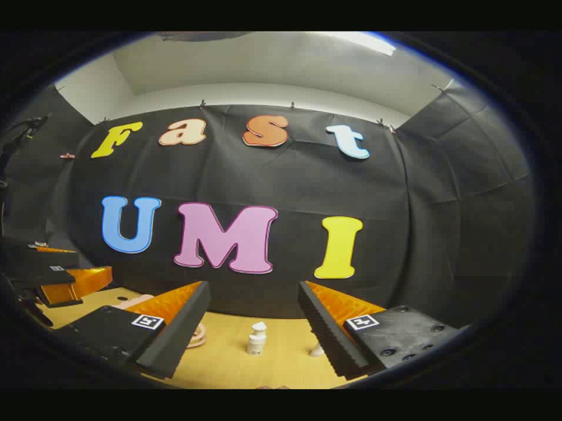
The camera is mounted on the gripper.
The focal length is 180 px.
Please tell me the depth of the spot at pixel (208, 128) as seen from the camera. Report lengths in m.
Seen from the camera, the spot at pixel (208, 128) lies at a depth of 0.690 m.
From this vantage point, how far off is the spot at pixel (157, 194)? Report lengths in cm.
The camera sees the spot at pixel (157, 194) at a depth of 60.4 cm.
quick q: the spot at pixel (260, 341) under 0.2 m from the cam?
no
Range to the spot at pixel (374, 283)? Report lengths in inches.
The spot at pixel (374, 283) lies at roughly 26.0 in from the camera.
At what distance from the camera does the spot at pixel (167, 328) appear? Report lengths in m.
The spot at pixel (167, 328) lies at roughly 0.053 m from the camera.
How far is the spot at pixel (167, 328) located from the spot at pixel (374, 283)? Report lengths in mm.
Measured in 3D, the distance from the spot at pixel (167, 328) to the spot at pixel (374, 283) is 850 mm.
